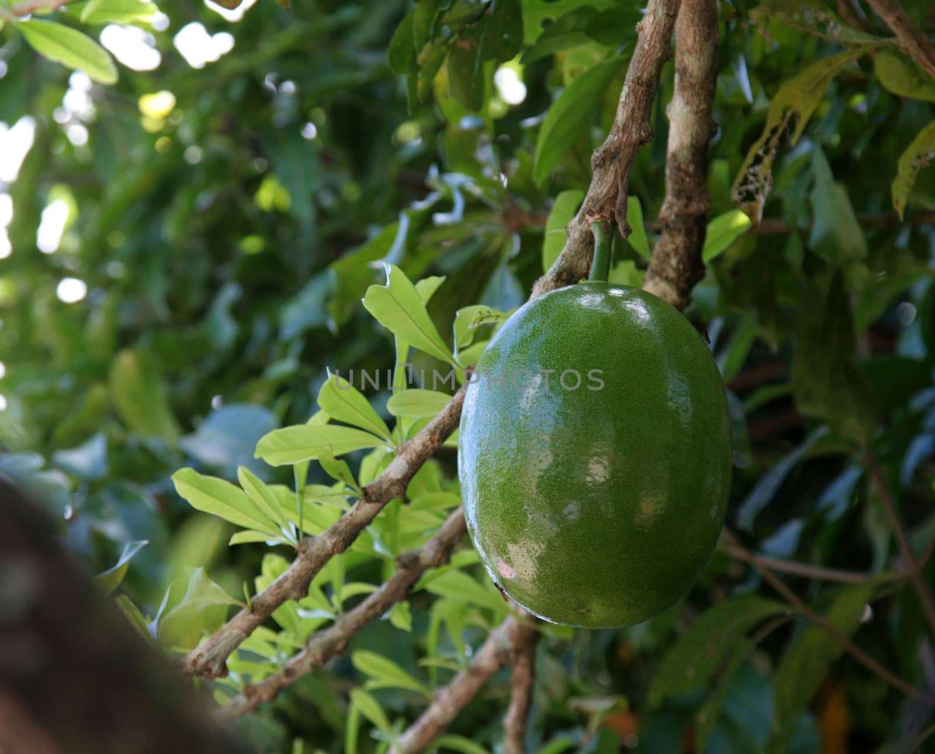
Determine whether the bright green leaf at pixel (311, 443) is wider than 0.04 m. Nope
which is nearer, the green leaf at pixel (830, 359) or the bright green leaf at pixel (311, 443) The bright green leaf
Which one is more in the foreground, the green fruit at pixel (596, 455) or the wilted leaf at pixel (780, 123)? The green fruit
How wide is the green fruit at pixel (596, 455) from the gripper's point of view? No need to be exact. About 0.12 m
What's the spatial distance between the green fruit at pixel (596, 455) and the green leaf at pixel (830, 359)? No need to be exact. About 0.50 m
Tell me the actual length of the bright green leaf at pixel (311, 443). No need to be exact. About 0.07 m
